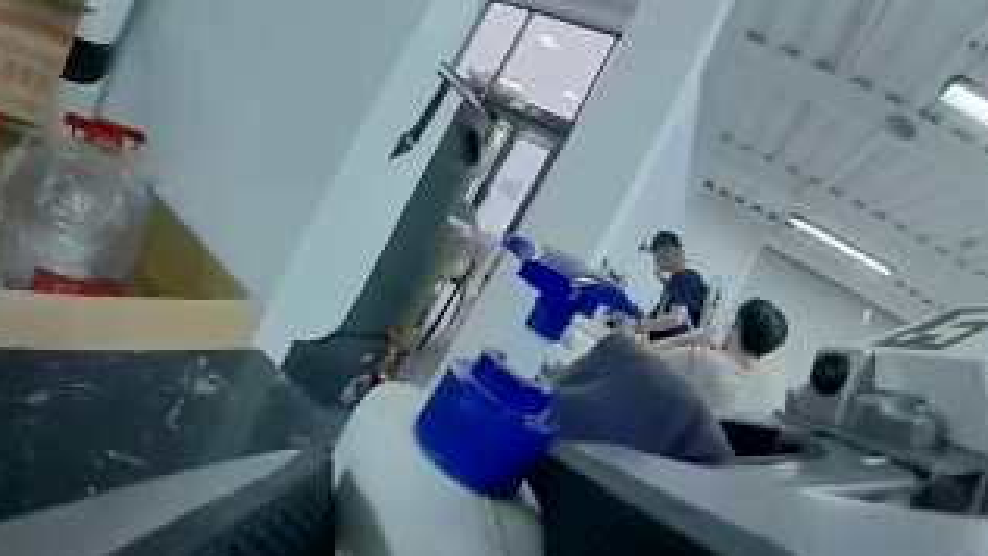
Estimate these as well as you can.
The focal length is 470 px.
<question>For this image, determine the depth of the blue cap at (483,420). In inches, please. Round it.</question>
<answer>In camera coordinates, the blue cap at (483,420) has a depth of 4 in.</answer>
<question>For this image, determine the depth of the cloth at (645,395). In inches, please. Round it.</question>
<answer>In camera coordinates, the cloth at (645,395) has a depth of 5 in.</answer>
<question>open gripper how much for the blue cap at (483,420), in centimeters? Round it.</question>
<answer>From the image, the width of the blue cap at (483,420) is estimated at 3 cm.</answer>
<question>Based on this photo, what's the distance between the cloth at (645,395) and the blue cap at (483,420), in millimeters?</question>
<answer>The vector from the cloth at (645,395) to the blue cap at (483,420) has a length of 64 mm.</answer>
